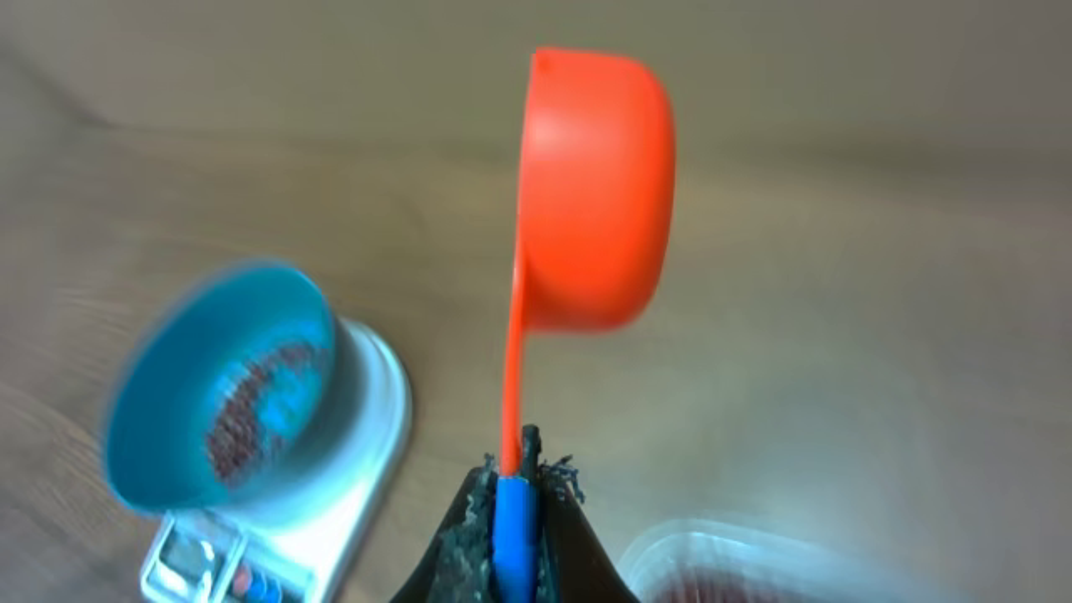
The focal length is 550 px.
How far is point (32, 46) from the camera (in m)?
0.701
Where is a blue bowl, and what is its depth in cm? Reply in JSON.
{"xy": [258, 310], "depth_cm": 40.6}
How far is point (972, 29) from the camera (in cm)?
28.3
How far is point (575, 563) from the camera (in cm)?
6.1
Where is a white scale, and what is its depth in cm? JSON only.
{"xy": [255, 551], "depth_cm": 35.5}
